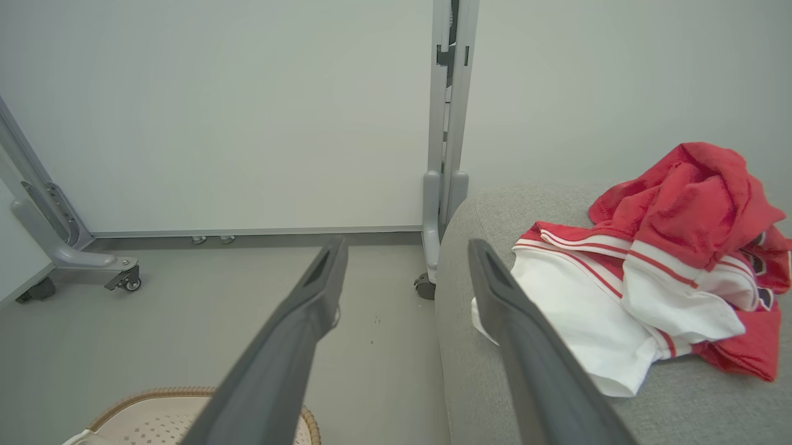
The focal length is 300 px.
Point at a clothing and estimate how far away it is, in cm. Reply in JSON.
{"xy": [653, 286], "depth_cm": 20.3}
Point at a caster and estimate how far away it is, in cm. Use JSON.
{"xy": [424, 286], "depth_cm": 69.1}
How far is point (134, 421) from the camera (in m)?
0.382
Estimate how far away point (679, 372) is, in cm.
18.9
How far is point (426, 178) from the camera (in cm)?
73.6
